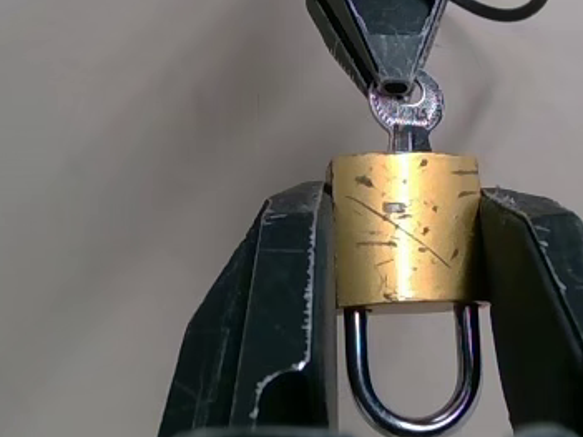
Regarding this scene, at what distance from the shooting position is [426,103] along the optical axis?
0.381 ft

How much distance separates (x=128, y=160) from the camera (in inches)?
8.38

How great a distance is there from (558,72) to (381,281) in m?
0.230

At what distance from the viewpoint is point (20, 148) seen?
0.204m

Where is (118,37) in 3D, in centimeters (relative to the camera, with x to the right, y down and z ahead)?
(-5.9, -6.2, 22.8)

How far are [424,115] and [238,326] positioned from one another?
6.2 cm

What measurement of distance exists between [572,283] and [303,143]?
6.62 inches

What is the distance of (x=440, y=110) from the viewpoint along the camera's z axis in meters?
0.117

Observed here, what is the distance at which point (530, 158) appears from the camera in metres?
0.260

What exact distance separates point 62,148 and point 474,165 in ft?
0.473

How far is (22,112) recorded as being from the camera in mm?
209

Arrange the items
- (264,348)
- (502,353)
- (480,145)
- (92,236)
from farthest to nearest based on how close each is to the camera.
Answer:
(480,145), (92,236), (502,353), (264,348)

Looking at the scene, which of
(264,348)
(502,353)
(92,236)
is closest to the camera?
(264,348)

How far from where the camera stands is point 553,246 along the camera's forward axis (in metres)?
0.077

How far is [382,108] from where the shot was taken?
0.116 meters

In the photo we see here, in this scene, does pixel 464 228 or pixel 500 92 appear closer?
pixel 464 228

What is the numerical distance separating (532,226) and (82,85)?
0.569 ft

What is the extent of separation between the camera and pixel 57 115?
8.33 inches

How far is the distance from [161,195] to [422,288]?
133mm

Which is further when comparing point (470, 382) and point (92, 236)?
point (92, 236)

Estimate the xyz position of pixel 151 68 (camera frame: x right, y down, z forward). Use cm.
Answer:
(-4.7, -5.1, 22.7)

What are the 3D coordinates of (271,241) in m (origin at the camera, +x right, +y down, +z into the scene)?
(-0.002, 0.003, 0.083)

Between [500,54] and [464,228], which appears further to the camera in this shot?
[500,54]
